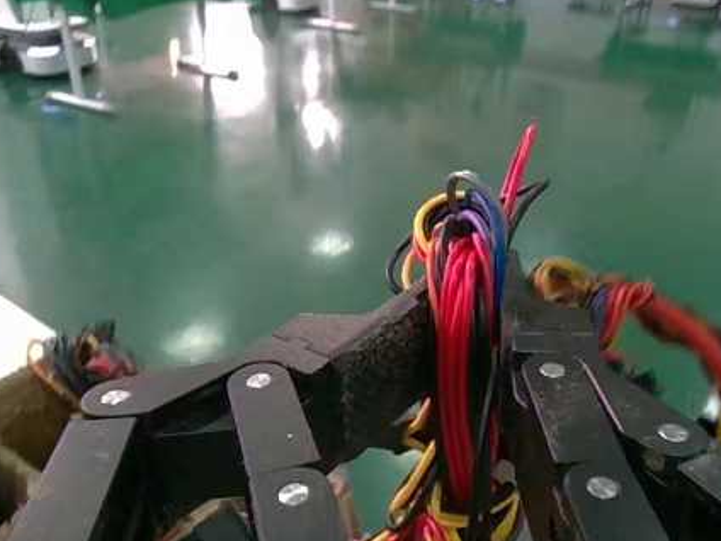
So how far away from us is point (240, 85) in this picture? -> It's roughly 4.107 meters from the lens.
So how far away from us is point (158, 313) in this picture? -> It's roughly 2.287 meters from the lens.
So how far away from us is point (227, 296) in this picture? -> It's roughly 2.363 meters from the lens.
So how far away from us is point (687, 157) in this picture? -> It's roughly 3.332 meters from the lens.
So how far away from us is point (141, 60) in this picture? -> It's roughly 4.474 meters from the lens.
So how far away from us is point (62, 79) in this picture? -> It's roughly 4.160 meters from the lens.
